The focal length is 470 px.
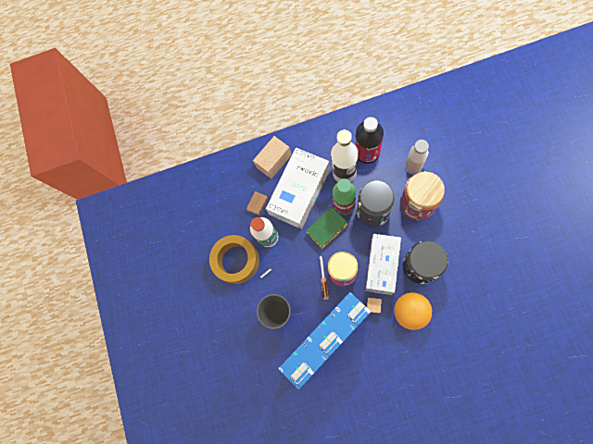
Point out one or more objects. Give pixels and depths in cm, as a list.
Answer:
- box [272,157]: 118.8 cm
- cup [273,311]: 115.2 cm
- jar [422,195]: 105.5 cm
- bottle [344,157]: 105.6 cm

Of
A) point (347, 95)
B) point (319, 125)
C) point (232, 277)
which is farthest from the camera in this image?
point (347, 95)

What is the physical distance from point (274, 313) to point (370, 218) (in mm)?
324

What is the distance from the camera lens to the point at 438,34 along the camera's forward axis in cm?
229.8

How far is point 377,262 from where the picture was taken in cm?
108.3

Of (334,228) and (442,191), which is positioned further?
(334,228)

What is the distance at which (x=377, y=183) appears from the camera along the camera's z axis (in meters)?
1.06

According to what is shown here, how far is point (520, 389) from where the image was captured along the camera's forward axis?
1.06 meters

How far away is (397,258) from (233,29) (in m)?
1.80

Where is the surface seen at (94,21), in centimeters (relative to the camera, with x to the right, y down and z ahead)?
(-107.1, -106.6, 252.2)

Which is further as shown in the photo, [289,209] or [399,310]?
[289,209]

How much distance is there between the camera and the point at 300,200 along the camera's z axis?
114.6 cm

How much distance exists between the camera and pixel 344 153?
41.02 inches

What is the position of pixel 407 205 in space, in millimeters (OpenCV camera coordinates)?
(258, -38, 1103)

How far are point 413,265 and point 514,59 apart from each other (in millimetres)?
642

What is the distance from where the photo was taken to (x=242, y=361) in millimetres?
1137

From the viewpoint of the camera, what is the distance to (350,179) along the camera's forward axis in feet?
3.91

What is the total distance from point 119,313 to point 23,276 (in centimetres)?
133.6
